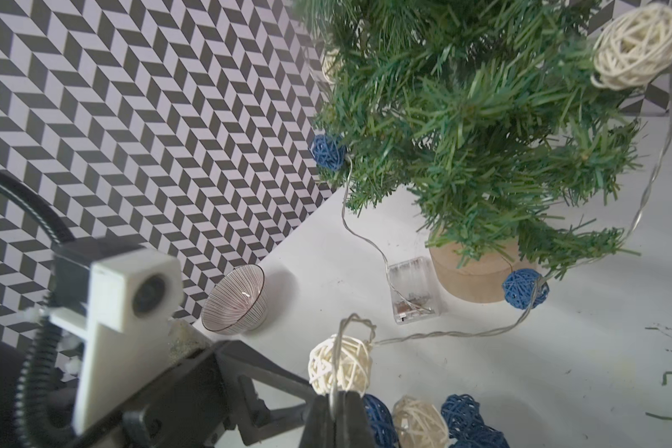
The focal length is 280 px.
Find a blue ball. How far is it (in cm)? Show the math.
Pixel: (328, 151)
Edges: (311, 147), (344, 158)
Span in the image = √((344 - 311)² + (158 - 147)²) = 35 px
Actual span ≈ 2.9 cm
Distance from the camera = focal length × actual span / span in the image = 280 × 2.9 / 35 = 23.2 cm
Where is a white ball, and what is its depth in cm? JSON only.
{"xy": [637, 46], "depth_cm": 12.7}
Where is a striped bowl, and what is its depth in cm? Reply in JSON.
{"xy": [230, 307], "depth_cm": 46.5}
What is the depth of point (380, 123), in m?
0.195
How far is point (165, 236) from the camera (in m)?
0.514
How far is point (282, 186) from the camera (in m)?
0.605
